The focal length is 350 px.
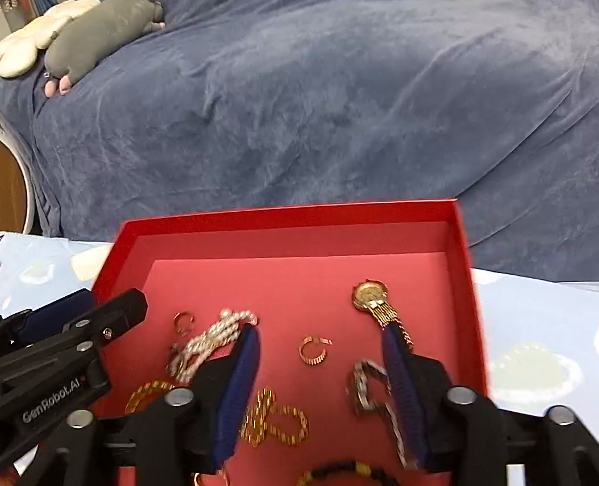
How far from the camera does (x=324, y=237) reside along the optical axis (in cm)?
23.3

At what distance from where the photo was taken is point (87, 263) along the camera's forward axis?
0.982 feet

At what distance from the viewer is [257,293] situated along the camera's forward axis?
240mm

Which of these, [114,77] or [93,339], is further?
[114,77]

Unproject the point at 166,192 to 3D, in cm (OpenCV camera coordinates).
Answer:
(-33.1, -12.5, 81.8)

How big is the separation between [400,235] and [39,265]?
1.221 ft

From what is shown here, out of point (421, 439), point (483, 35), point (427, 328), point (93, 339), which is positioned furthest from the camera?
point (483, 35)

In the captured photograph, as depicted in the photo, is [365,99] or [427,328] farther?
[365,99]

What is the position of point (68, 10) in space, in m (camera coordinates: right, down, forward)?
(-0.803, -0.782, 0.792)

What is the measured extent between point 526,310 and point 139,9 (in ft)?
3.984

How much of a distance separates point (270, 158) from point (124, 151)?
39.2 cm

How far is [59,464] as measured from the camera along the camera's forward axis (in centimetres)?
5.1

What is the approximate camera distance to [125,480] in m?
0.168

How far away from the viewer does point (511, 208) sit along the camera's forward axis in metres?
0.551

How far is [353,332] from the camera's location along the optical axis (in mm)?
207

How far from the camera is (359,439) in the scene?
0.164 metres

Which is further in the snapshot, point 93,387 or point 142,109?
point 142,109

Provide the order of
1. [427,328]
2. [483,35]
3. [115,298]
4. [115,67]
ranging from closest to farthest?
[115,298], [427,328], [483,35], [115,67]

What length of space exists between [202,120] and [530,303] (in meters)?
0.654

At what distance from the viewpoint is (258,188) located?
2.378ft

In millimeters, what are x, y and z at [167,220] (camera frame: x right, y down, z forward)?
(-96, -16, 241)

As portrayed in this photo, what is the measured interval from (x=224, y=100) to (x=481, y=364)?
0.628 meters

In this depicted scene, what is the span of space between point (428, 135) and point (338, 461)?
1.717ft
